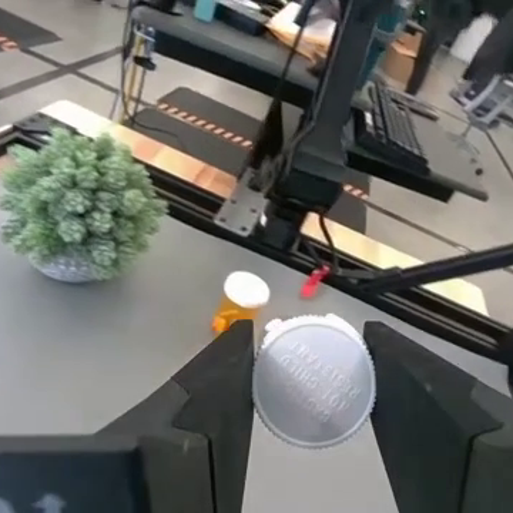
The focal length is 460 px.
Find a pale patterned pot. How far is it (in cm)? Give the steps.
Position in the image: (67, 268)
Opposite edges: (37, 269), (90, 269)
Apparent size = 90 - 37 = 53 px
Actual size ≈ 5.2 cm
Depth = focal length × actual size / apparent size = 460 × 5.2 / 53 = 45.1 cm
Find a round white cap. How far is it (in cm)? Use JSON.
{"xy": [314, 381], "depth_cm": 9.3}
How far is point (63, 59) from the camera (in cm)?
276.2
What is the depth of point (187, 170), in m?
0.723
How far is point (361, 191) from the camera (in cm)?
289.4
